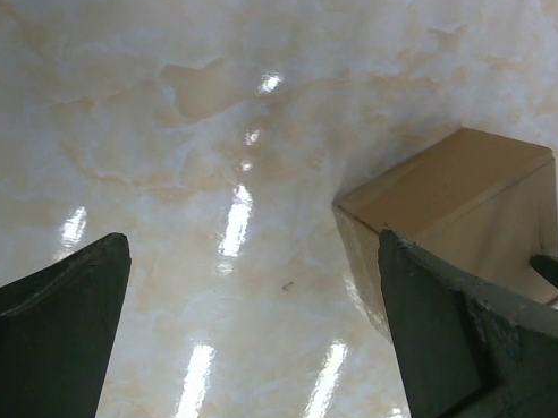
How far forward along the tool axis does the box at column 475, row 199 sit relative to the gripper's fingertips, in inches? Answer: 2.2 inches
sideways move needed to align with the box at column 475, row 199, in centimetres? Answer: 11.2 centimetres to the right
